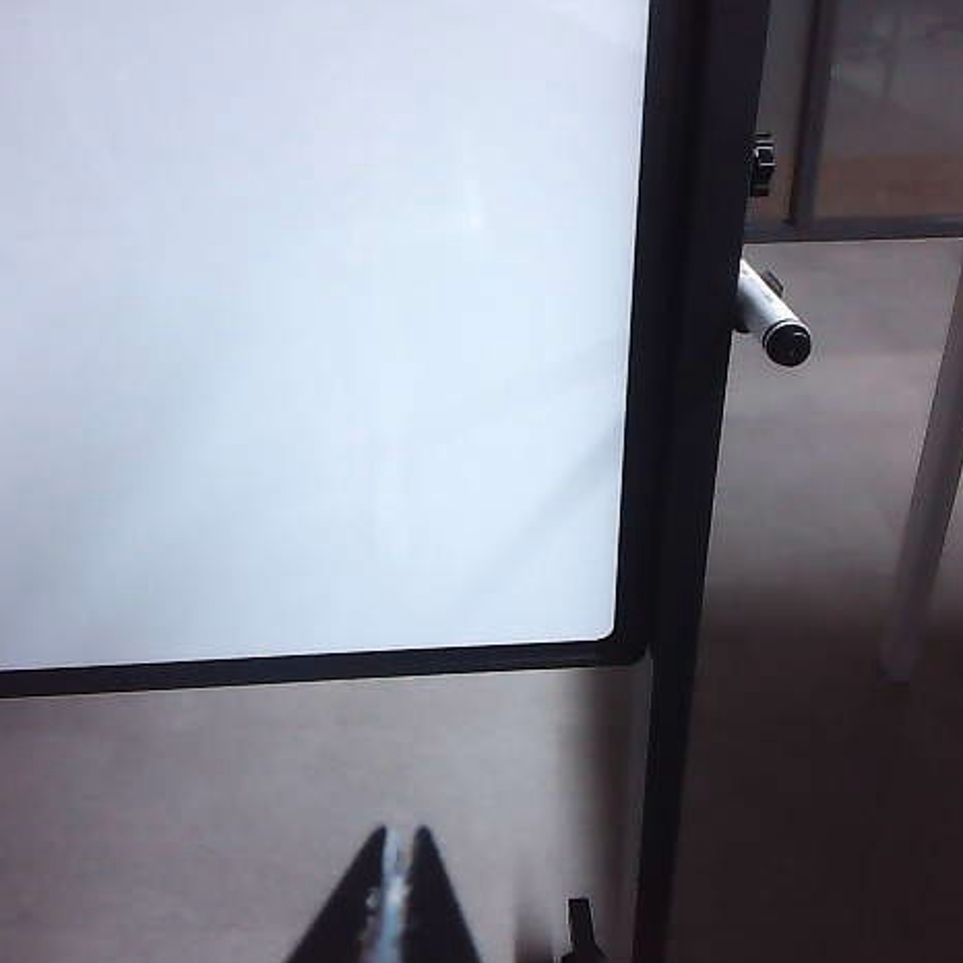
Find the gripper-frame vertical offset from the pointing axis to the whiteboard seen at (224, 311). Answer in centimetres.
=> down by 5.3 cm
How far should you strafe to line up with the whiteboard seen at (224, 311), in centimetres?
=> left by 9.9 cm
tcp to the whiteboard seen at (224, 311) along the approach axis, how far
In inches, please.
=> approximately 10.8 in
